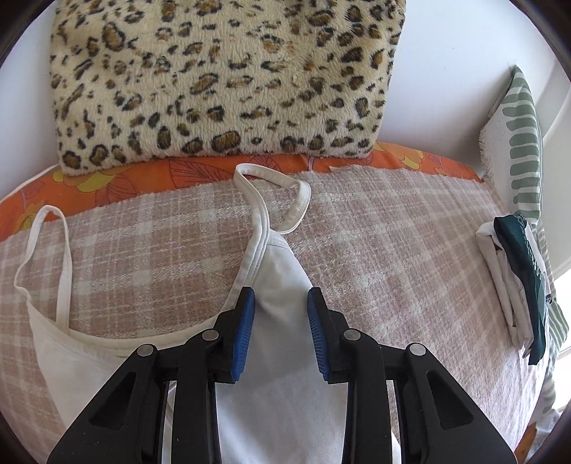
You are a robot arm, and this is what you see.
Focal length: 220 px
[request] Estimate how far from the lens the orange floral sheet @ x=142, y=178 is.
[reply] 161 millimeters.
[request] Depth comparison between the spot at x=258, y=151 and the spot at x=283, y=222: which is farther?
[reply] The spot at x=258, y=151.
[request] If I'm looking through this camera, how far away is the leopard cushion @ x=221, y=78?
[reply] 144 millimeters.
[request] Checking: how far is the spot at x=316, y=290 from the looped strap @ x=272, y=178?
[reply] 107 millimeters.
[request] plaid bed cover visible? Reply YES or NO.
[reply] YES.
